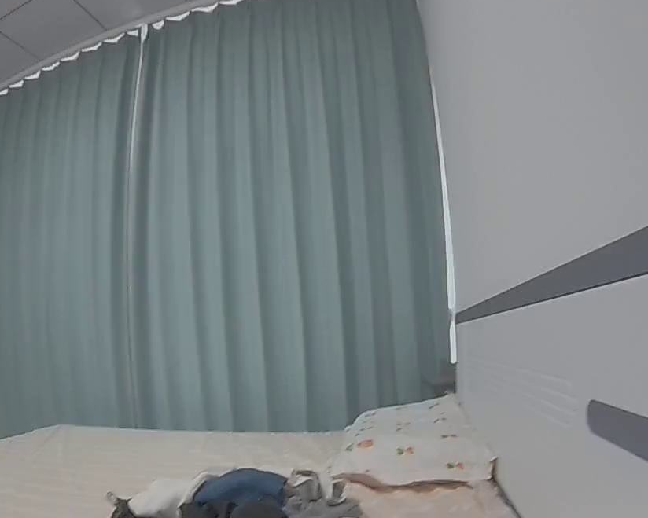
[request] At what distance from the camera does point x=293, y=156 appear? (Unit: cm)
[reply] 213.7 centimeters
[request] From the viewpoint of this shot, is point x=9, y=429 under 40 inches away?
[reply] no
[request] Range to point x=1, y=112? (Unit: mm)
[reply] 2687 millimeters
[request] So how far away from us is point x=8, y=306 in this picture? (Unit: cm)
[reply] 233.8 centimeters
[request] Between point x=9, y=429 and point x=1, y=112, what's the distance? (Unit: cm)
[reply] 239.8 centimeters
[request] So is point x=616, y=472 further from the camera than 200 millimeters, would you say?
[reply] yes
